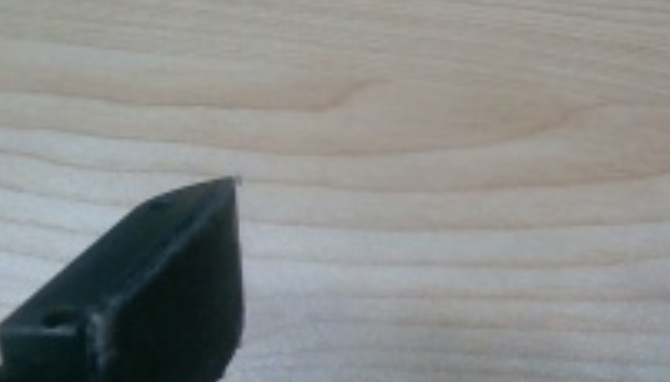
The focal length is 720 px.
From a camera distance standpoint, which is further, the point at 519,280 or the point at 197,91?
the point at 197,91

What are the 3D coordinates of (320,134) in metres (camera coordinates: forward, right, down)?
(0.171, -0.003, -0.013)

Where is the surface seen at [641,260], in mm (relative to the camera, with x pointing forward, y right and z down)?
(137, 61, 14)

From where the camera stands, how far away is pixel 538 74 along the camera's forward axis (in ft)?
0.577

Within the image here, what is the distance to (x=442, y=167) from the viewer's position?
0.524 feet

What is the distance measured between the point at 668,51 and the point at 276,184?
10.5 centimetres

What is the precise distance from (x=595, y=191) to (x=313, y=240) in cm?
6.1

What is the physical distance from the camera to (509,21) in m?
0.192

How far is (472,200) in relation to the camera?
0.152m

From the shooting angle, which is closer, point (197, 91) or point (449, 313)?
point (449, 313)

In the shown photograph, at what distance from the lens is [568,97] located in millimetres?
169

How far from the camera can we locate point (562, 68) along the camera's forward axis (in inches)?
6.96

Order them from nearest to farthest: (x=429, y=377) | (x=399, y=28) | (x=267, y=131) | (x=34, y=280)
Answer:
(x=429, y=377) → (x=34, y=280) → (x=267, y=131) → (x=399, y=28)

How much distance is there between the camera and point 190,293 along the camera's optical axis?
83 millimetres

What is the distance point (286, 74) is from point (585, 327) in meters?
0.099

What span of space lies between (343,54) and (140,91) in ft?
0.167

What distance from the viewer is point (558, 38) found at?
185mm

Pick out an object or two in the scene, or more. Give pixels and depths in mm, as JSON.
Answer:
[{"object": "table", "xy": [628, 121], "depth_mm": 162}]
